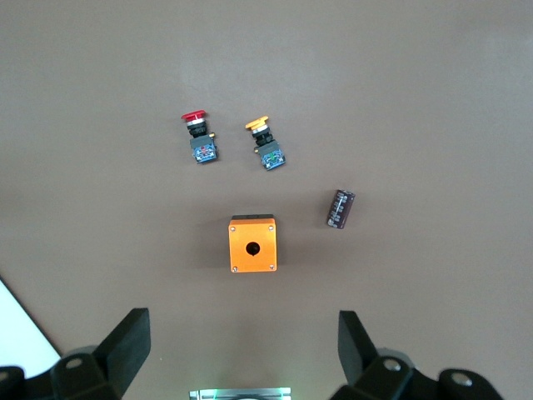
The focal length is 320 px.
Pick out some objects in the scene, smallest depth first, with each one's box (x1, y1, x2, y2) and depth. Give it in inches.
orange control box: [228, 214, 277, 273], 20.0 in
black cylindrical capacitor: [327, 189, 356, 229], 20.8 in

